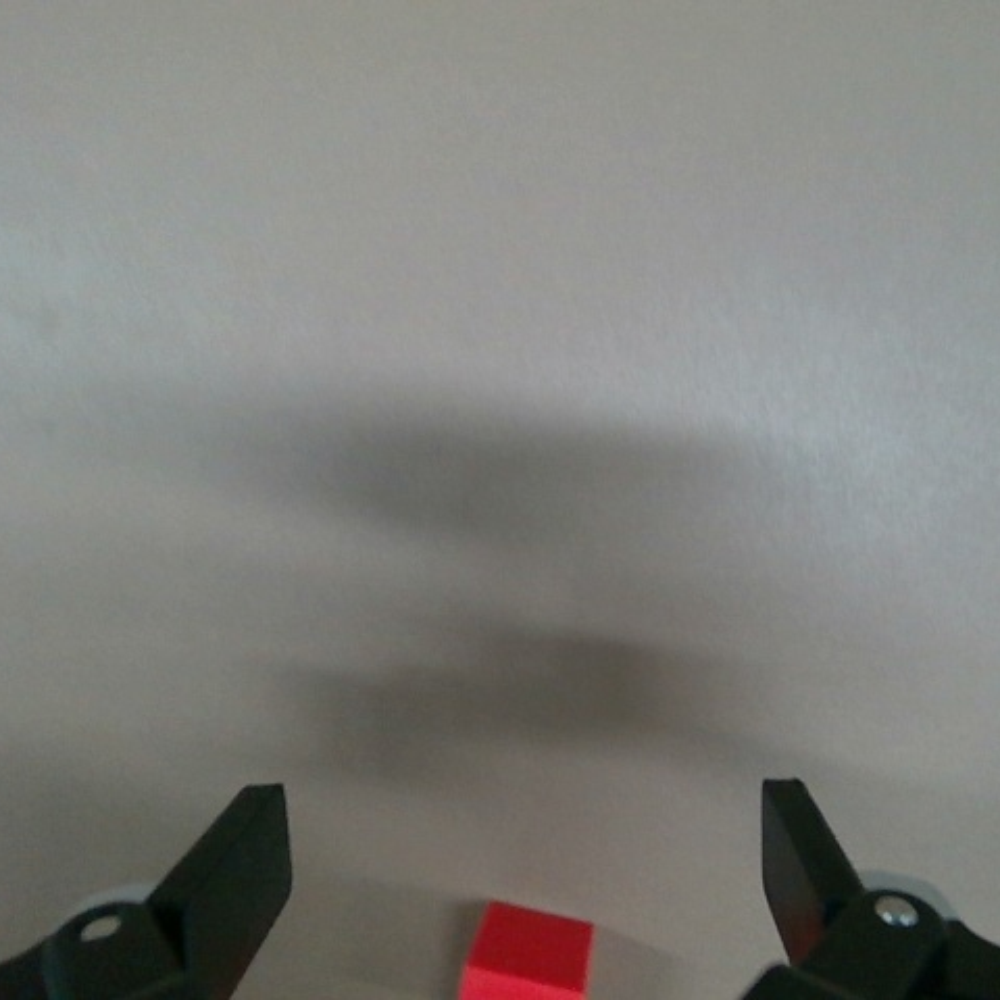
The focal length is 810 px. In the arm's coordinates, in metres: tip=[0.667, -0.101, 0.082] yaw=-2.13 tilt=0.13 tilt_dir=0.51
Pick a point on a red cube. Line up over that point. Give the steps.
Red cube: pixel (530, 957)
Where the gripper would land: (576, 677)
Error right in the image ≈ -0.013 m
Error up in the image ≈ -0.081 m
Image right, in the arm's axes = (cos(yaw), sin(yaw)) = (cos(-2.13), sin(-2.13)) = (-0.531, -0.848)
Image up, in the arm's axes = (-sin(yaw), cos(yaw)) = (0.848, -0.531)
Move = error right · image right + error up · image up = -0.013 · (-0.531, -0.848) + (-0.081) · (0.848, -0.531) = (-0.062, 0.054) m
Goal = tip + move = (0.667, -0.101) + (-0.062, 0.054) = (0.605, -0.047) m
Distance to move = √((-0.062)² + 0.054²) = 0.082 m
Lined up before moving (within 0.02 m)? 0.082 ≥ 0.02, so no
